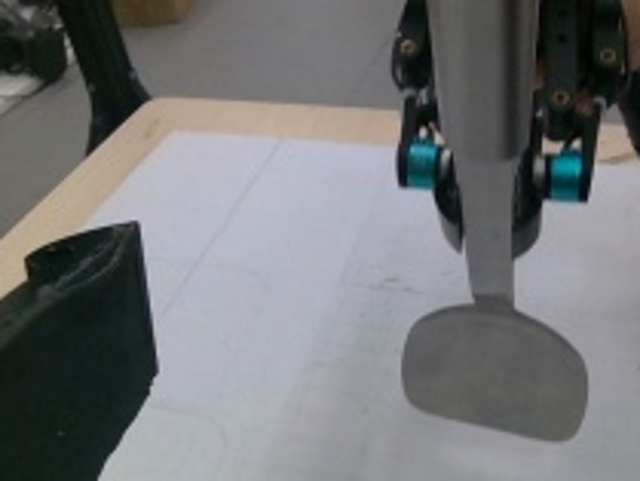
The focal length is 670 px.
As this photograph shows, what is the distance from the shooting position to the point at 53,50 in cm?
226.1

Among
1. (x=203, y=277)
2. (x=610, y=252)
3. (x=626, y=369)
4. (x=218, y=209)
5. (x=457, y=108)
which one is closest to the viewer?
(x=457, y=108)

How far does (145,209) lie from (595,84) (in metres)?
0.488

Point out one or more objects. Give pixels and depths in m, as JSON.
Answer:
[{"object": "spatula blade", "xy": [497, 369], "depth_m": 0.305}]

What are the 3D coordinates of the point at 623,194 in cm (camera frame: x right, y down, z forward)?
(26.6, -4.0, 55.4)

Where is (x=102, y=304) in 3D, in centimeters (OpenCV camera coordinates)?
(-2.5, 0.8, 8.3)

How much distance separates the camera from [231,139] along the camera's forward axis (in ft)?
2.324

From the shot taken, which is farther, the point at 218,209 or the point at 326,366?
the point at 218,209

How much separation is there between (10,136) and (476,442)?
200.2 centimetres

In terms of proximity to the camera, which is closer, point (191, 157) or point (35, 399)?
point (35, 399)

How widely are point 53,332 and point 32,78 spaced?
2.457 meters

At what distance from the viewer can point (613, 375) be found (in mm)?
417

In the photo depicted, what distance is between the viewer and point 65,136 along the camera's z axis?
2.039 m

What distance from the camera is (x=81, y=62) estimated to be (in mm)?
1456

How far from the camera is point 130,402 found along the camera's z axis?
0.293ft

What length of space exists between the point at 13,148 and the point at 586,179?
207.3 cm

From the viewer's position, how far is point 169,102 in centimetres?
81.3

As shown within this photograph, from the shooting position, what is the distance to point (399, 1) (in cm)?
256.8
